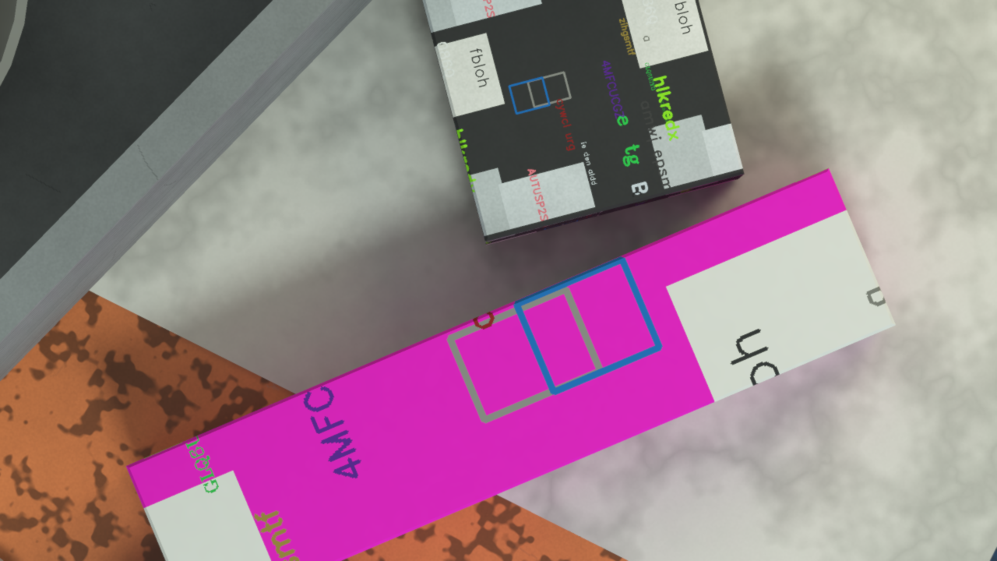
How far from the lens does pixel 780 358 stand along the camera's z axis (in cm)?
100.2

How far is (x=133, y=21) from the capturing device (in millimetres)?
1038

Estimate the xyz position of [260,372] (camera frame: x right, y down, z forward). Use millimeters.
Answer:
(-67, 26, 1038)

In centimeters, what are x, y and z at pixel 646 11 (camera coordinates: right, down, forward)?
(4.0, -7.3, 101.2)

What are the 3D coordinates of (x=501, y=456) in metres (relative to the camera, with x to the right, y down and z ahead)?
(0.001, 0.047, 1.001)

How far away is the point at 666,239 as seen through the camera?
3.290ft

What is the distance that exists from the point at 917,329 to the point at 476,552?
13.8 cm

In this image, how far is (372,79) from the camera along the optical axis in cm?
104.0

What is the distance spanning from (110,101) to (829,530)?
23.4 centimetres

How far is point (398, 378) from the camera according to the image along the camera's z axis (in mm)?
1002

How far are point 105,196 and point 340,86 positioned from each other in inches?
3.97

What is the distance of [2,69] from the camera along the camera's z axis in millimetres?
988

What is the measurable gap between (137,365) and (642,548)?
15.0cm

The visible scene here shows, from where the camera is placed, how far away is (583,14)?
1012 mm

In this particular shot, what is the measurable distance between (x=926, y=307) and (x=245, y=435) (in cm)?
19.5

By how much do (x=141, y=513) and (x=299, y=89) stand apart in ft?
0.416

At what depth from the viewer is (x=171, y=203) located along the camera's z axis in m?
1.036

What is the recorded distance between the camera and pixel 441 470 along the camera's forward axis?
3.285ft
